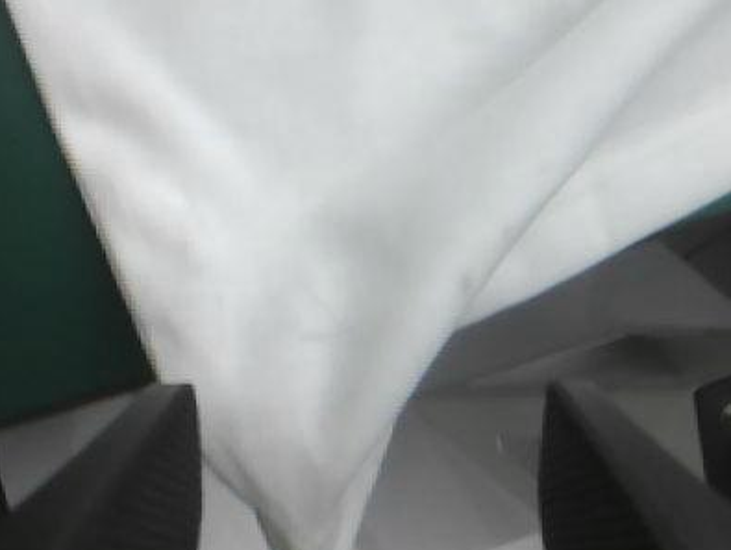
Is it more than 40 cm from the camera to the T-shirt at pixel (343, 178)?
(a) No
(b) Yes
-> a
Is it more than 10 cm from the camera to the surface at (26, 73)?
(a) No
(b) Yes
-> b
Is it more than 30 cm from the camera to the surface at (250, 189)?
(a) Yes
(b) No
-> b
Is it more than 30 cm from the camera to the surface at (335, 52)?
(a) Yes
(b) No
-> b
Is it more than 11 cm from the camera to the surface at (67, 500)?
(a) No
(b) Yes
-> a
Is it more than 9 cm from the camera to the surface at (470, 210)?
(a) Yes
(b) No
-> a
